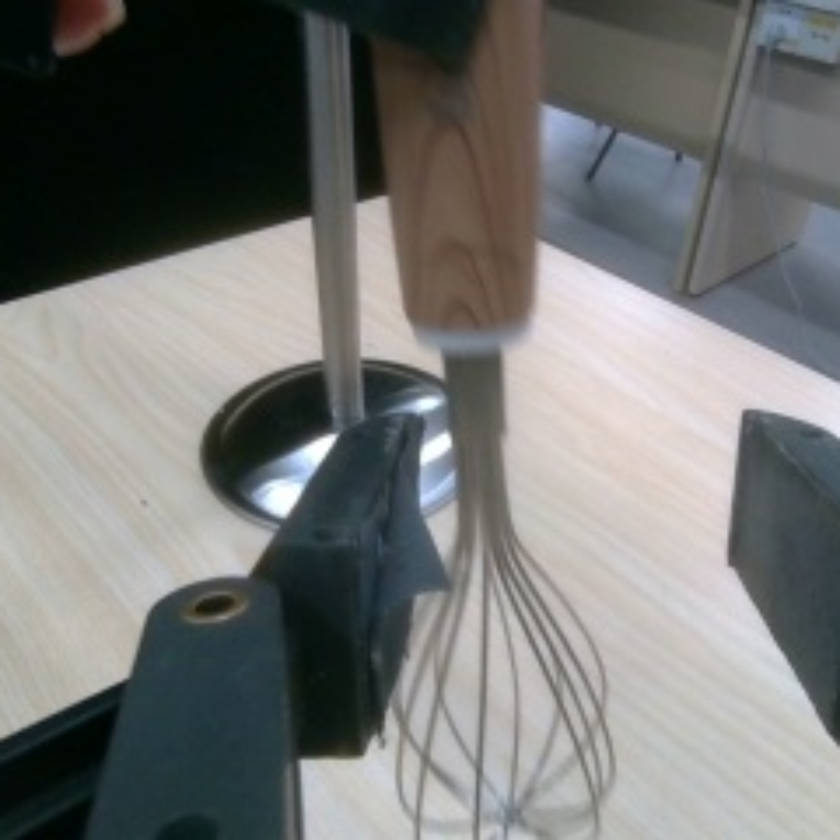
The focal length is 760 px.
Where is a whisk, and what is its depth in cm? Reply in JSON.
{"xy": [502, 691], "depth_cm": 29.7}
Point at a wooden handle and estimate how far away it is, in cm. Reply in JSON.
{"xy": [463, 117], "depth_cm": 10.1}
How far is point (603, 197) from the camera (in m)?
2.40
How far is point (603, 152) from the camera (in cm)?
266.9
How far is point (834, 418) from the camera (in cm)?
46.5
